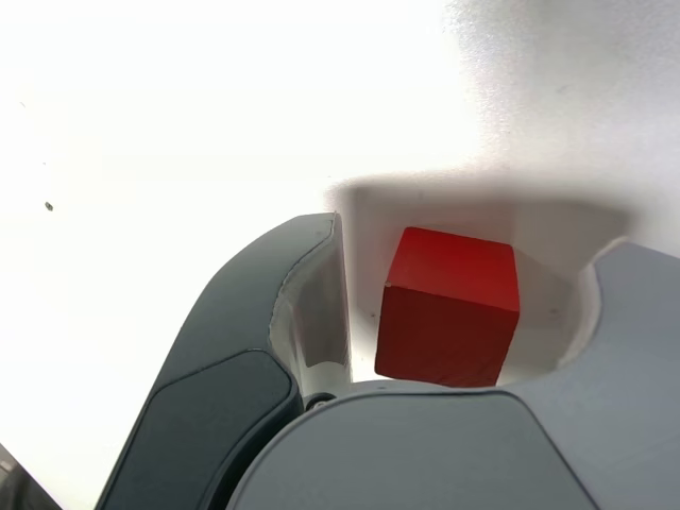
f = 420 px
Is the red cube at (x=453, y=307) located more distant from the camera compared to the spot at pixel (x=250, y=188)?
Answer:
no
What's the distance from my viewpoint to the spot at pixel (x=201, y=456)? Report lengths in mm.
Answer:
60 mm
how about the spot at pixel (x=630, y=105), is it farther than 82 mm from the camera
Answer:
yes
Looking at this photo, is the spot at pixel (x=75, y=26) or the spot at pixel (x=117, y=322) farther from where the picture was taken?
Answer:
the spot at pixel (x=117, y=322)
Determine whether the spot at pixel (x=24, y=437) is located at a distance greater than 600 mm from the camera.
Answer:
no
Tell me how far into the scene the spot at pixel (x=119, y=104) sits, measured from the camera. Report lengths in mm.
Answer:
166 mm
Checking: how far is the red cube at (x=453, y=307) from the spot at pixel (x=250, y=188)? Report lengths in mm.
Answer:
93 mm
